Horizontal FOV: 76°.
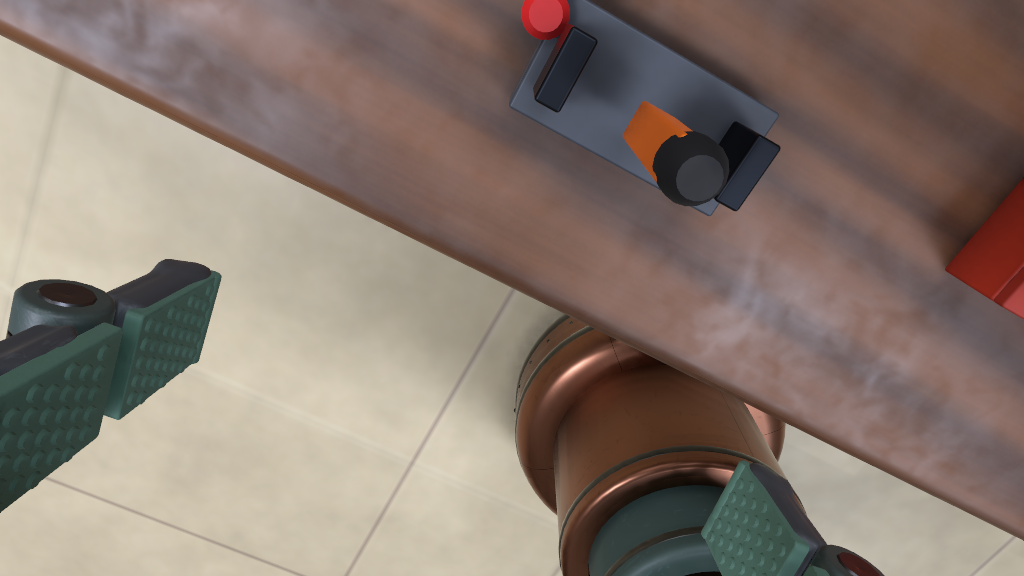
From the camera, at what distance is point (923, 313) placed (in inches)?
18.03

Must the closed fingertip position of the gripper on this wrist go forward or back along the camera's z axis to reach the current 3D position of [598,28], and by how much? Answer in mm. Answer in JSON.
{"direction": "forward", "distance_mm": 190}

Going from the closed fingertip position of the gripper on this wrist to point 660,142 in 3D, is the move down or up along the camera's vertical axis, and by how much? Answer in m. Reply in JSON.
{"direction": "up", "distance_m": 0.093}

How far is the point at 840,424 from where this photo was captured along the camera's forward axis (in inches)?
19.51

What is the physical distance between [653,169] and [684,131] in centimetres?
1.9

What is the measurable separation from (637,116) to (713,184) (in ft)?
0.33

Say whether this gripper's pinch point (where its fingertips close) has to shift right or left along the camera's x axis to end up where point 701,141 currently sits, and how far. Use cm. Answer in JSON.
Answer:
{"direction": "right", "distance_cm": 8.2}

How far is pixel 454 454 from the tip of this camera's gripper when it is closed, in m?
1.37

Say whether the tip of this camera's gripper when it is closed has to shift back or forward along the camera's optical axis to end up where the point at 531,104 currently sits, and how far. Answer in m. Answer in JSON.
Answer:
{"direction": "forward", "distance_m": 0.207}

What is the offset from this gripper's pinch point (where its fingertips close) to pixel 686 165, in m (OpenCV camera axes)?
(0.075, -0.078, 0.080)

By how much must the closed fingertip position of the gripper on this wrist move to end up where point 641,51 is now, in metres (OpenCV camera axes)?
(0.081, -0.162, 0.195)

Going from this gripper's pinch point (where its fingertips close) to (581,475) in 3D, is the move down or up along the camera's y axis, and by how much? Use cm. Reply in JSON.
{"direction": "down", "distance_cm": 25.8}

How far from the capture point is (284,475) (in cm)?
152.3

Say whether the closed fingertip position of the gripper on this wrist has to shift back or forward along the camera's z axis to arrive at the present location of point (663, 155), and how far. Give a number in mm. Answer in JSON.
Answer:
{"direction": "forward", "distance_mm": 89}

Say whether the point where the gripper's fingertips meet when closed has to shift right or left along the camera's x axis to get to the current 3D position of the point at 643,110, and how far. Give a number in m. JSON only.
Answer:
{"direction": "right", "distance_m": 0.076}

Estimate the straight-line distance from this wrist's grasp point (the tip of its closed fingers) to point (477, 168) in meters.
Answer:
0.28

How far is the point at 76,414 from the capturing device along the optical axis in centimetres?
11.3

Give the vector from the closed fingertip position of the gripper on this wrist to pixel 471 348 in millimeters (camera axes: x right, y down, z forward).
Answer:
(-76, 96, 1215)

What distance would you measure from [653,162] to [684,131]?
0.02 metres

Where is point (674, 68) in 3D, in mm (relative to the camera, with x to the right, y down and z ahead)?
(90, -122, 367)
